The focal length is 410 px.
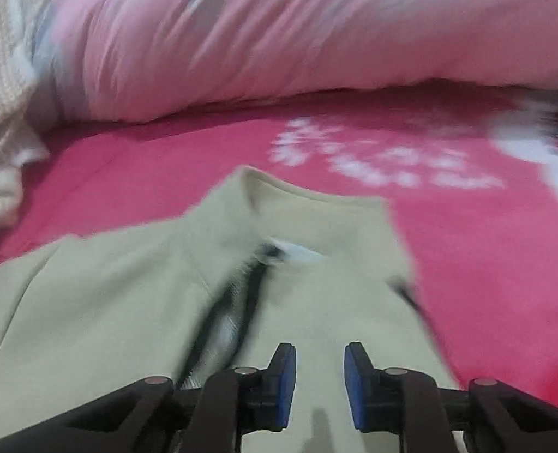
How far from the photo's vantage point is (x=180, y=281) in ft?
0.864

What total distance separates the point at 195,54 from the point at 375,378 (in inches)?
12.91

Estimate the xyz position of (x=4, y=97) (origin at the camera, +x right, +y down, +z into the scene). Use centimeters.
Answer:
(-31.1, -15.3, 36.8)

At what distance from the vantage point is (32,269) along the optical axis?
0.294 meters

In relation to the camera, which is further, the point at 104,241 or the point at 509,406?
the point at 104,241

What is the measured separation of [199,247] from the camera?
26.6 cm

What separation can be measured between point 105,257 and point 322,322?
0.170m

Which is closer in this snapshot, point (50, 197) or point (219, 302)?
point (219, 302)

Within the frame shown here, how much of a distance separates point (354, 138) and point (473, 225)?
134 millimetres

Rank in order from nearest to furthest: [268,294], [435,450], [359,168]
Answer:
[435,450]
[268,294]
[359,168]

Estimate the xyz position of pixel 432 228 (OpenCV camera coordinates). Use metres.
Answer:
(0.108, 0.000, 0.275)

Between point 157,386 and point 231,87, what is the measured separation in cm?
32.5

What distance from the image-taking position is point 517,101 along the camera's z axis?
35.4 centimetres

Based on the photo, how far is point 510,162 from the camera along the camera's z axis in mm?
306

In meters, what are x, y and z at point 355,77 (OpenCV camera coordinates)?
(0.060, -0.123, 0.314)

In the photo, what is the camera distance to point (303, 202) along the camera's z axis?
0.958 feet

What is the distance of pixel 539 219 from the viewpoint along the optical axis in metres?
0.263

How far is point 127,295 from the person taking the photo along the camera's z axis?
10.62 inches

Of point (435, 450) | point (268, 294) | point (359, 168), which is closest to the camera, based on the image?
point (435, 450)

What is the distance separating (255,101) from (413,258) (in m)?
0.226

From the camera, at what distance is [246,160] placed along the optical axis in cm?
36.1

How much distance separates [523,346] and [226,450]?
0.213 metres
